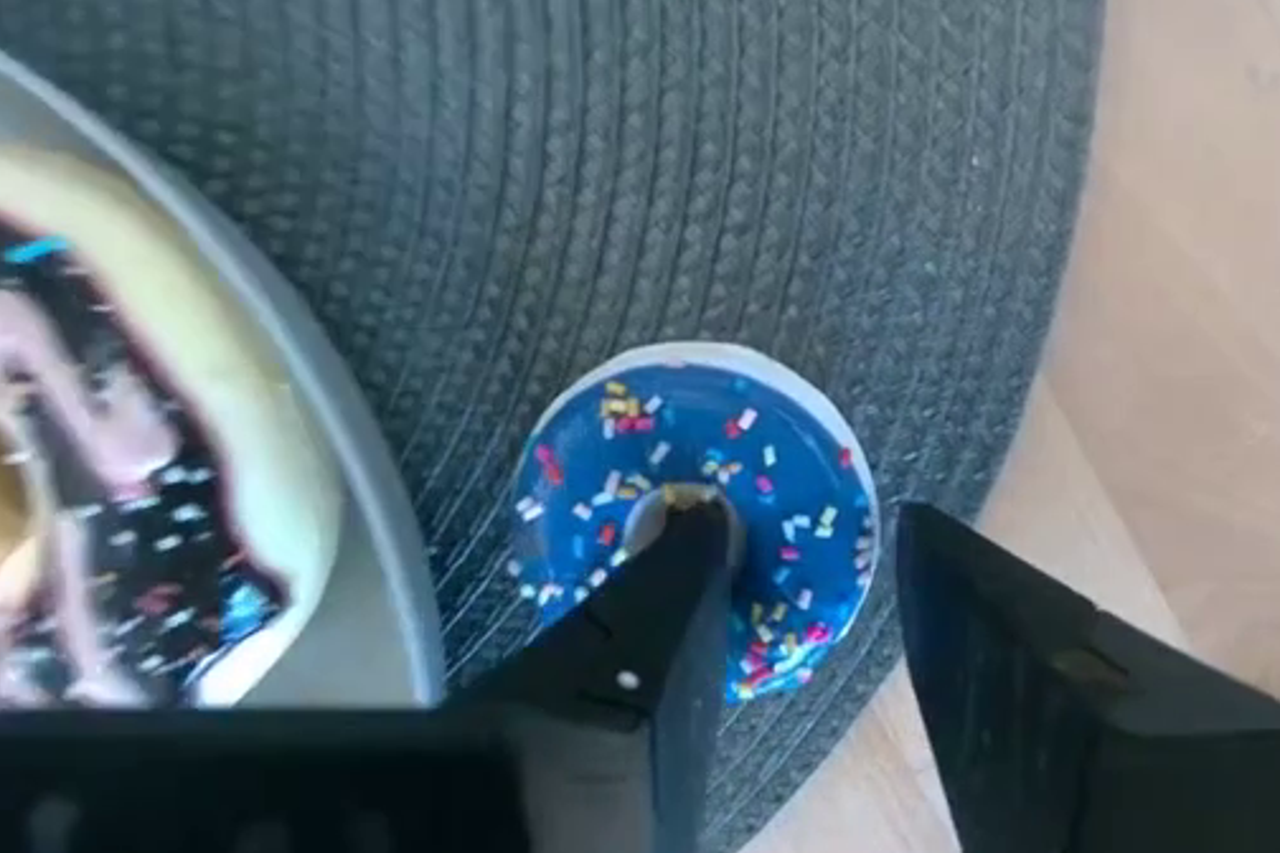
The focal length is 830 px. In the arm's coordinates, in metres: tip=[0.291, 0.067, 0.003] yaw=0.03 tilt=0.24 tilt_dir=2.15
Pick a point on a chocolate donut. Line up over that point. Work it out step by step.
Chocolate donut: at (140, 514)
Going straight down, the gripper lands at: (827, 555)
Error right in the image ≈ -0.076 m
Error up in the image ≈ 0.010 m
Image right, in the arm's axes = (cos(yaw), sin(yaw)) = (cos(0.03), sin(0.03)) = (1.000, 0.030)
Image up, in the arm's axes = (-sin(yaw), cos(yaw)) = (-0.030, 1.000)
Move = error right * image right + error up * image up = -0.076 * (1.000, 0.030) + 0.010 * (-0.030, 1.000) = (-0.076, 0.008) m
New position = tip + move = (0.291, 0.067) + (-0.076, 0.008) = (0.215, 0.075) m
Length of the move = sqrt((-0.076)^2 + 0.008^2) = 0.076 m
Already lined up (within 0.02 m)? 0.076 >= 0.02, so no
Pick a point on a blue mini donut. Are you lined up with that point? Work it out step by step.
Blue mini donut: at (686, 415)
Going straight down, the gripper lands at: (827, 555)
Error right in the image ≈ -0.016 m
Error up in the image ≈ 0.021 m
Image right, in the arm's axes = (cos(yaw), sin(yaw)) = (cos(0.03), sin(0.03)) = (1.000, 0.030)
Image up, in the arm's axes = (-sin(yaw), cos(yaw)) = (-0.030, 1.000)
Move = error right * image right + error up * image up = -0.016 * (1.000, 0.030) + 0.021 * (-0.030, 1.000) = (-0.017, 0.021) m
New position = tip + move = (0.291, 0.067) + (-0.017, 0.021) = (0.274, 0.088) m
Length of the move = sqrt((-0.017)^2 + 0.021^2) = 0.027 m
Lined up (within 0.02 m)? 0.027 >= 0.02, so no
